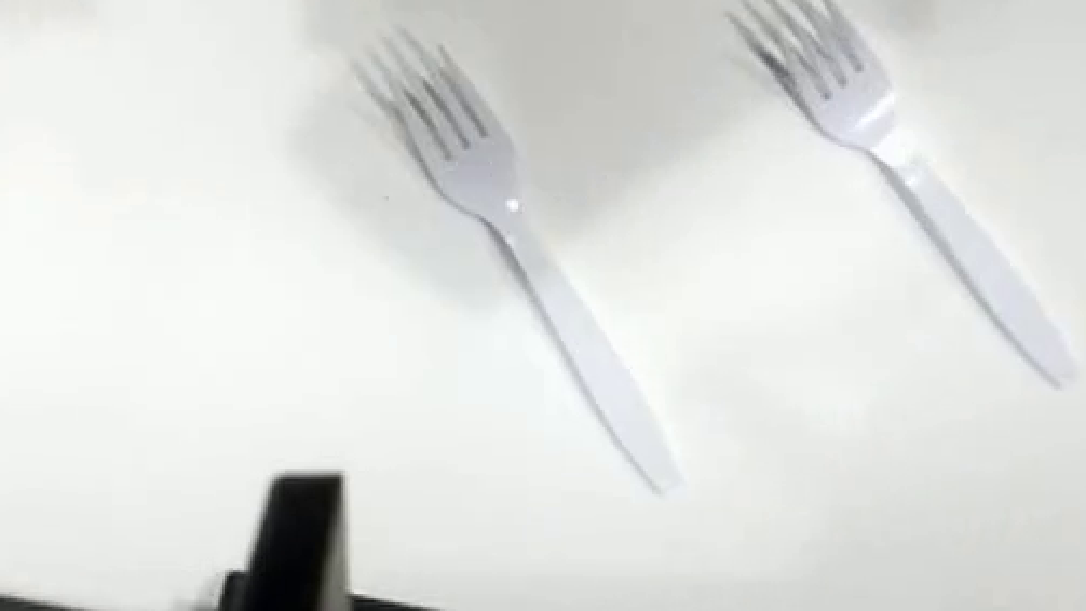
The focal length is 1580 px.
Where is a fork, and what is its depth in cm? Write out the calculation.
Position in the image: (443, 117)
Edges: (385, 39), (655, 416)
Size in pixels = √((655 - 385)² + (416 - 39)²) = 464 px
Physical size ≈ 14.4 cm
Depth = focal length · physical size / size in pixels = 1580 · 14.4 / 464 = 49.0 cm
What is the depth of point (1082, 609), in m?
0.546
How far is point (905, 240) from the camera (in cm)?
49.0
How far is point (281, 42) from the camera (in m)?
0.443
